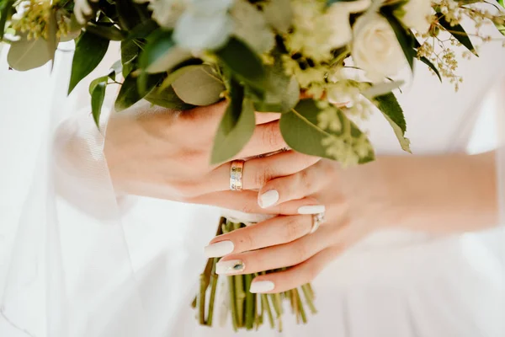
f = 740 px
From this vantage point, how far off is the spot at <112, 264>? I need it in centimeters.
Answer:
50.9 cm.
